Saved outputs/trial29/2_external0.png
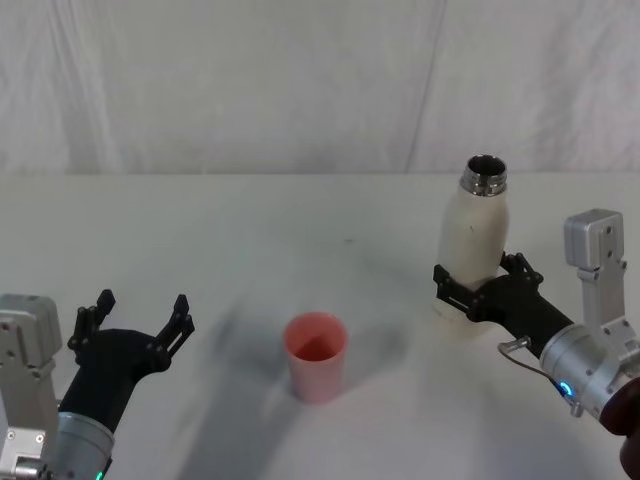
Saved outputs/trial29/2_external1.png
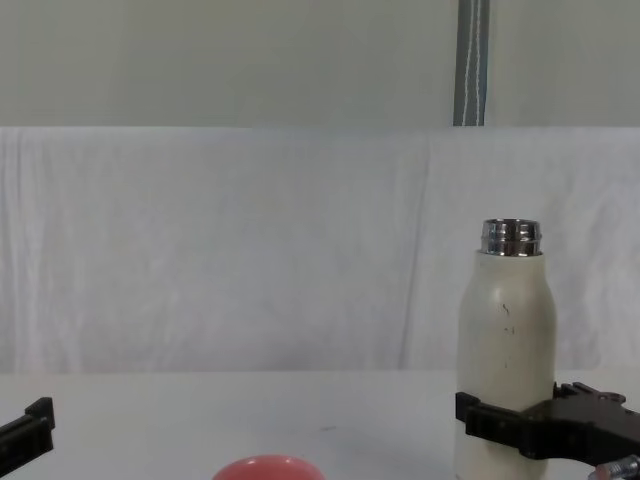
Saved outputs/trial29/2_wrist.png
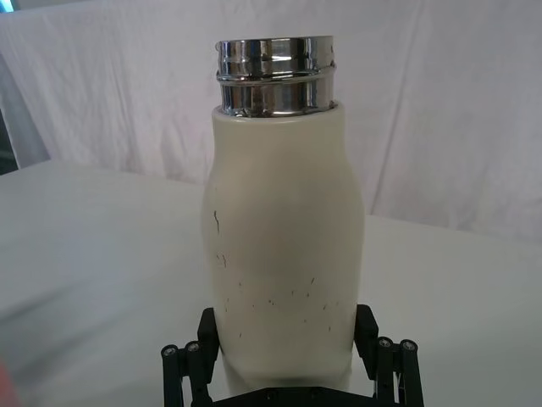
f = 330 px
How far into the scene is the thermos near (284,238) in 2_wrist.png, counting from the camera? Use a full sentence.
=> In camera coordinates, the thermos near (284,238) in 2_wrist.png has a depth of 4.5 inches.
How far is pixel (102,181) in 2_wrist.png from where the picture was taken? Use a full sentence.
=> From the lens, pixel (102,181) in 2_wrist.png is about 24.9 inches away.
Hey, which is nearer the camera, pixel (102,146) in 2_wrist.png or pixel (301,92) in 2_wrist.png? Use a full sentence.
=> The nearer to the camera, of pixel (102,146) in 2_wrist.png and pixel (301,92) in 2_wrist.png, is pixel (301,92) in 2_wrist.png.
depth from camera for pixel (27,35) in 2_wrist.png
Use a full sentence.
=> The depth of pixel (27,35) in 2_wrist.png is 27.8 inches.
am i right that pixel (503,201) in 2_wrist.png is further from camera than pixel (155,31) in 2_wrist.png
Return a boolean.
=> False
